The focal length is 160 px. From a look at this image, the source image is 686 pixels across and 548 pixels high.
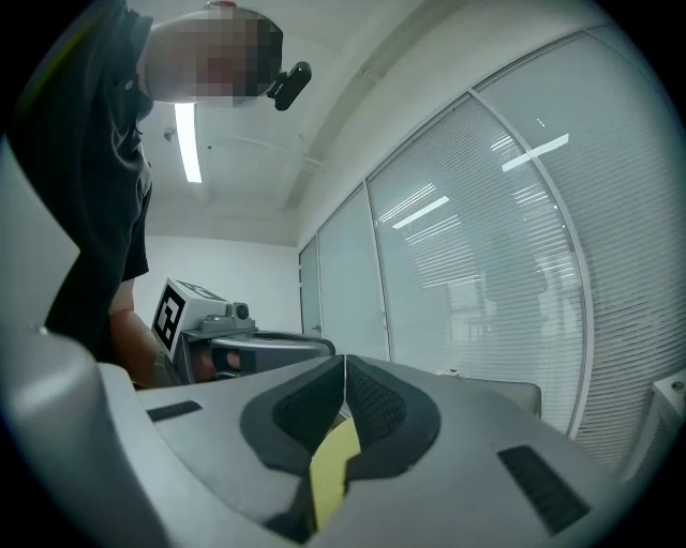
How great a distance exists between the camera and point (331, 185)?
6.359 ft

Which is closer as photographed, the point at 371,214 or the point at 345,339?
the point at 371,214

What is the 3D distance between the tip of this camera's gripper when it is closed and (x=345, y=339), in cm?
162.2

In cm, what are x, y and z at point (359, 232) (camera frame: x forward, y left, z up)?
(146.1, -14.5, 37.8)

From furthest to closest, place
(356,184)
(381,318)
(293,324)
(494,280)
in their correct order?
(293,324) > (356,184) > (381,318) > (494,280)

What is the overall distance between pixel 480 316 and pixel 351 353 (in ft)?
3.953

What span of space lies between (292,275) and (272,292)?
47.6cm

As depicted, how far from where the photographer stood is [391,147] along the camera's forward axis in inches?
42.94

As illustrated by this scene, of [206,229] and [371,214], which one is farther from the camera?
[206,229]

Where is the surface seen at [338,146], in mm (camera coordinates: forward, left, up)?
(1842, 76, 1713)

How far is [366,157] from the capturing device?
4.516 ft

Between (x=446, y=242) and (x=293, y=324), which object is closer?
(x=446, y=242)

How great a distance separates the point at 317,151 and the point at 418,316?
254.2cm

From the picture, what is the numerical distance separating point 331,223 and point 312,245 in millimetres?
657

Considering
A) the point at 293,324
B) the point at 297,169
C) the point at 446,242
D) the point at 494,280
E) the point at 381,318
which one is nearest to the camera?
the point at 494,280

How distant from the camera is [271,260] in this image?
2.850m

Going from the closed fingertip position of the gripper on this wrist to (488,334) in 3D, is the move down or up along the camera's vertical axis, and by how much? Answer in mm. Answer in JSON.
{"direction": "down", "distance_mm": 235}

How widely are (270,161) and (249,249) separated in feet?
5.161

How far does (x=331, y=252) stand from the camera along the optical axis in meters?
1.906

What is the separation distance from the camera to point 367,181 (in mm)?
1384

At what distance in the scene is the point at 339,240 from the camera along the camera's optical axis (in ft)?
5.799

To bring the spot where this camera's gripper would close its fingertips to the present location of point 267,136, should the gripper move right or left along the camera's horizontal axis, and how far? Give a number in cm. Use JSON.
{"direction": "left", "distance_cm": 105.3}

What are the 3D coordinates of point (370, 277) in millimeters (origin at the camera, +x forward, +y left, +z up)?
(1324, -218, -33)

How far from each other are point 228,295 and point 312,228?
72.28 inches

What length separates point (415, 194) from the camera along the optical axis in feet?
3.184

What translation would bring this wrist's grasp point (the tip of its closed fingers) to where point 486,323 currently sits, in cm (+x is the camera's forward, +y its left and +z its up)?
(49.8, -68.1, -18.5)

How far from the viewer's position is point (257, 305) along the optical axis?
261.1 centimetres
